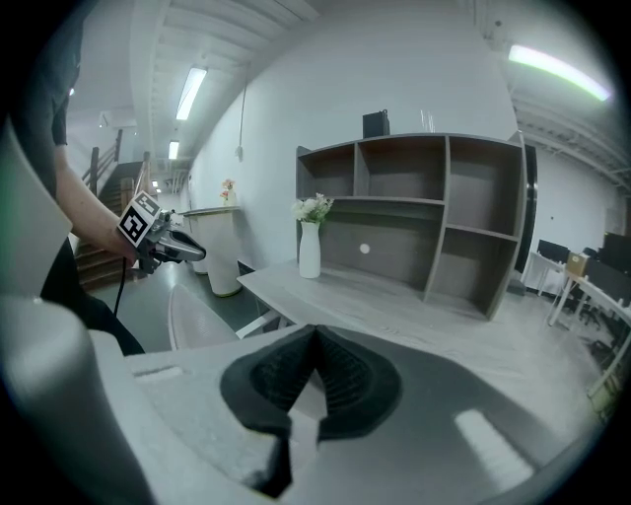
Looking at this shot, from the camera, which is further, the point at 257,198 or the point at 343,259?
the point at 257,198

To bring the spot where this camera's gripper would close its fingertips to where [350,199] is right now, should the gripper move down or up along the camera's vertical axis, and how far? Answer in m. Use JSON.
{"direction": "up", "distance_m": 0.260}

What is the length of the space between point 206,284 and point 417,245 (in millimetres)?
1833

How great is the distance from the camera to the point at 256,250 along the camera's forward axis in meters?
1.42

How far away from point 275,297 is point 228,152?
6.433 ft

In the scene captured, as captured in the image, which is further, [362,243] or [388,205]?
[362,243]

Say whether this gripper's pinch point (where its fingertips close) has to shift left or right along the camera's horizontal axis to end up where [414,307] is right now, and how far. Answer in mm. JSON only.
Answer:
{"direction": "right", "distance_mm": 338}

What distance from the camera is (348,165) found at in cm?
65.0

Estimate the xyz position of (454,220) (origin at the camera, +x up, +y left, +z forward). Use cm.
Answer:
(11.4, -49.3, 41.7)

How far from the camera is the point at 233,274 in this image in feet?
4.03

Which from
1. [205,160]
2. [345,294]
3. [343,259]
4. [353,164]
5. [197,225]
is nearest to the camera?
[345,294]

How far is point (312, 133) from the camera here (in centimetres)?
76.8

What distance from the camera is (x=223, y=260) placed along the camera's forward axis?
3.769ft

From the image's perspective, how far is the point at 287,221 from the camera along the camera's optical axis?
105.1 cm

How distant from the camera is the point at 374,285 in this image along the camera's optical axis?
1.940ft

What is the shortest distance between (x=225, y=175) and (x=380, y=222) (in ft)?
6.45

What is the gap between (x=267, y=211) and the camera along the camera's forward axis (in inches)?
46.46

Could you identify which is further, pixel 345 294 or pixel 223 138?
pixel 223 138

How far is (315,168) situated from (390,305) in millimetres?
761

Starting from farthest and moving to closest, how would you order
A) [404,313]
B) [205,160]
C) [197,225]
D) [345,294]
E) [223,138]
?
[205,160]
[223,138]
[197,225]
[345,294]
[404,313]

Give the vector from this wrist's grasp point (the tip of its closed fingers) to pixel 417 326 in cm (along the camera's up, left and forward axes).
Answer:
(-16.0, -29.2, 24.2)

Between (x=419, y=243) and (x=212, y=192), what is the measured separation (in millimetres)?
2731

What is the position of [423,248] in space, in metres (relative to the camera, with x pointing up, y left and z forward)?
(0.016, -0.440, 0.540)

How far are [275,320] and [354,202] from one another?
2.277ft

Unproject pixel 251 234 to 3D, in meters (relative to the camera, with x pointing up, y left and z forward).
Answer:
(0.179, 0.656, 1.422)

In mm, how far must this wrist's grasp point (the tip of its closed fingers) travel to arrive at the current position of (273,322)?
708

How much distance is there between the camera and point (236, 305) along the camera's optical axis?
1.10m
